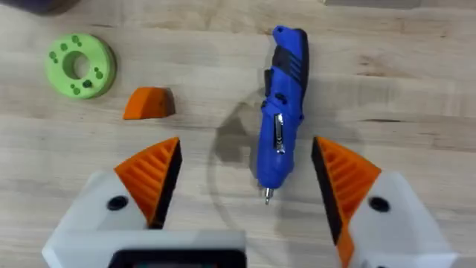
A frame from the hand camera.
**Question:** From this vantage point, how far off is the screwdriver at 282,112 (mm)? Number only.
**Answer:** 329

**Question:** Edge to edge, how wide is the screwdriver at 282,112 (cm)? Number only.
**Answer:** 5.1

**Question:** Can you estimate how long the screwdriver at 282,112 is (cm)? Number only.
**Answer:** 19.6

